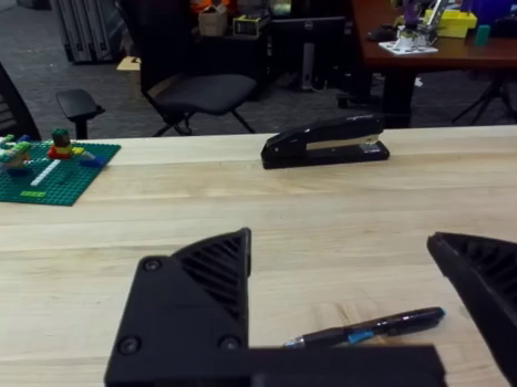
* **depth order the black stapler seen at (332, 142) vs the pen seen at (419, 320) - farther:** The black stapler.
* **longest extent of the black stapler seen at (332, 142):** 6 in.
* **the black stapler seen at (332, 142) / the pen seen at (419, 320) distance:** 12 in.
